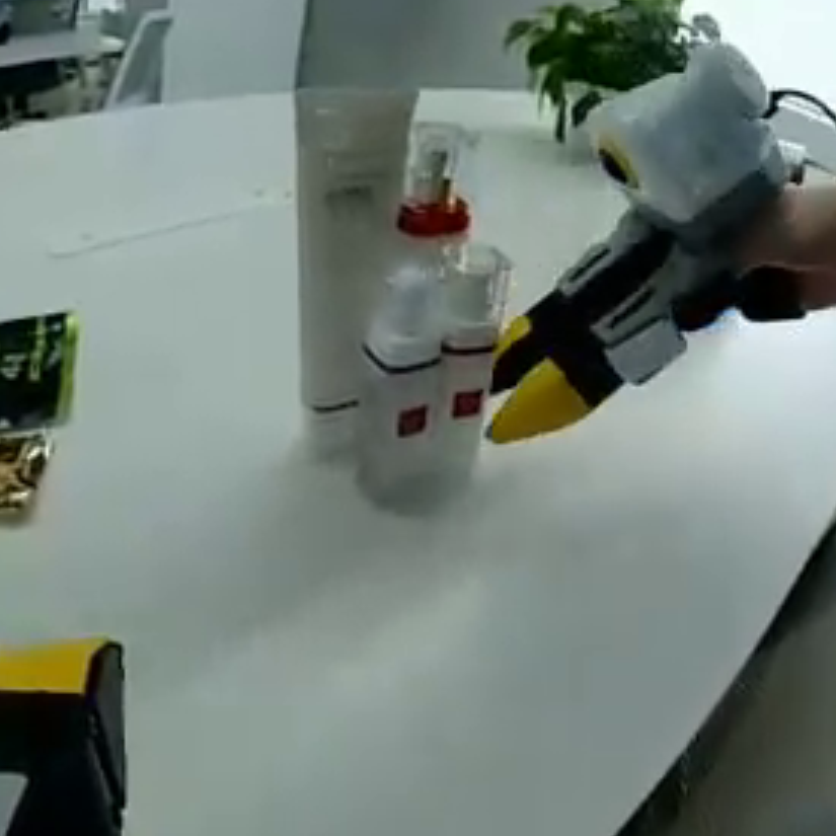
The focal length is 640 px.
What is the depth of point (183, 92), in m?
2.498
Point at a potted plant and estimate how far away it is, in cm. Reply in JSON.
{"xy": [591, 53], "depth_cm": 95.9}
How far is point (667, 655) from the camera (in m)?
0.263
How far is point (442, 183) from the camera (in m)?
0.300
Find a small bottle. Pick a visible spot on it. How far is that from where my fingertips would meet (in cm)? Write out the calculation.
Where the fingertips would meet: pixel (492, 612), depth ~ 12.4 cm
Small bottle: pixel (402, 342), depth ~ 26.4 cm
Forward = object depth - fingertip depth = 26.4 - 12.4 = 14.0 cm
Right of the fingertips ~ -4.0 cm
Down from the fingertips ~ -6.0 cm
Total distance = sqrt(forward**2 + right**2 + down**2) = sqrt(14.0**2 + (-4.0)**2 + (-6.0)**2) = 15.7 cm
